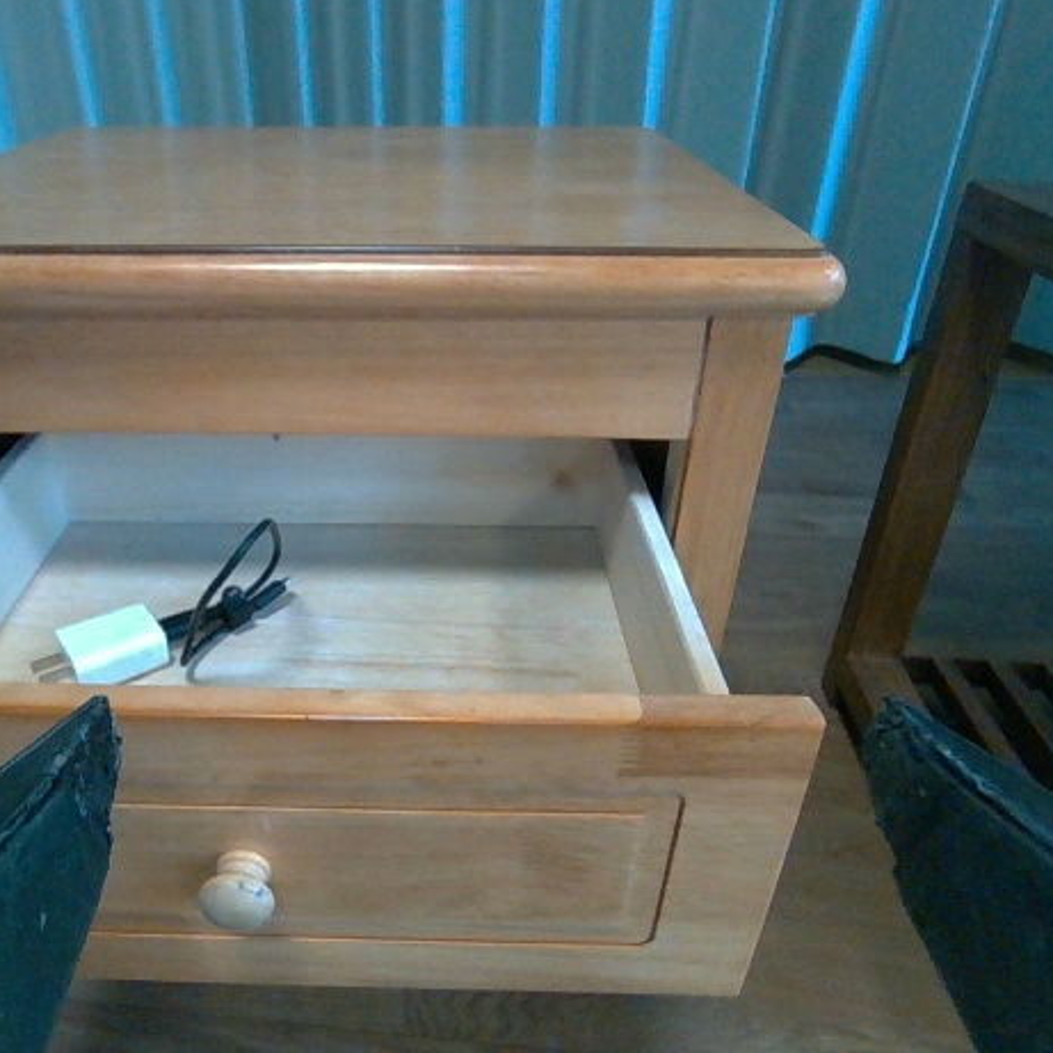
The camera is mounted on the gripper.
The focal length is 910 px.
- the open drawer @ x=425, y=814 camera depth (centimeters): 30.0
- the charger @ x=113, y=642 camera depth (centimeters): 44.3
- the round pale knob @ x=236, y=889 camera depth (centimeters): 29.8
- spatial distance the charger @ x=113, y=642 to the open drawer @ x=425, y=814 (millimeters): 210
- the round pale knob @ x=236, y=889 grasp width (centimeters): 2.4
